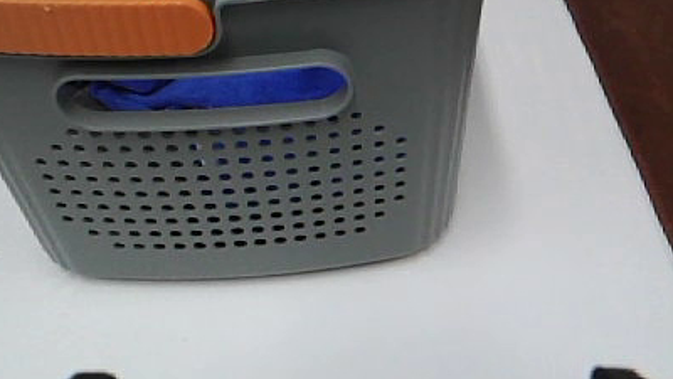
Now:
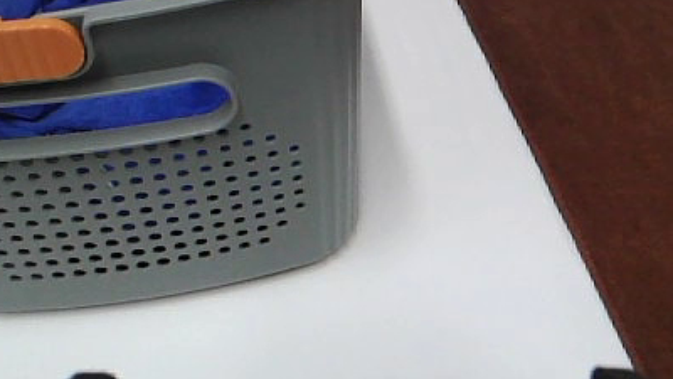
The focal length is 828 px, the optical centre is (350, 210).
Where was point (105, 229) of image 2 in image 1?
[208, 206]
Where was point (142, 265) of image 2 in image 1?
[239, 244]
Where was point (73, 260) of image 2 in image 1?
[175, 233]
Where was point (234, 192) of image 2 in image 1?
[337, 180]
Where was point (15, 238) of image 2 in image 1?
[124, 207]
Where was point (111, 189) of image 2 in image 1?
[220, 167]
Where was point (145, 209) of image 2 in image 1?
[249, 189]
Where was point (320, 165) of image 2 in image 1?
[424, 159]
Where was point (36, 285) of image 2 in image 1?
[137, 254]
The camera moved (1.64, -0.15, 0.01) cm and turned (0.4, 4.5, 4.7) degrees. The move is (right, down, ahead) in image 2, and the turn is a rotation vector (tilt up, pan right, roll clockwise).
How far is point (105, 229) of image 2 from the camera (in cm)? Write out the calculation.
In image 1: (208, 206)
Lens distortion: small
With the camera's turn undone = (208, 206) rotated by (-0.4, -4.5, -4.7) degrees = (140, 226)
Disparity in x = 140 - 105 = 35 px
Pixels from centre = 140 - 350 = -210 px
Depth = (focal length * move right - pixels from centre * move ahead) / disparity = (828 * 1.64 - (-210) * 0.01) / 35 = (1357.92 - (-2.1)) / 35 = 1360.02 / 35 = 38.9 cm
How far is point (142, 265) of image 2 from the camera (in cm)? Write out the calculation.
In image 1: (239, 244)
Lens distortion: small
With the camera's turn undone = (239, 244) rotated by (-0.4, -4.5, -4.7) degrees = (175, 262)
Disparity in x = 175 - 142 = 33 px
Pixels from centre = 175 - 350 = -175 px
Depth = (focal length * move right - pixels from centre * move ahead) / disparity = (828 * 1.64 - (-175) * 0.01) / 33 = (1357.92 - (-1.75)) / 33 = 1359.67 / 33 = 41.2 cm
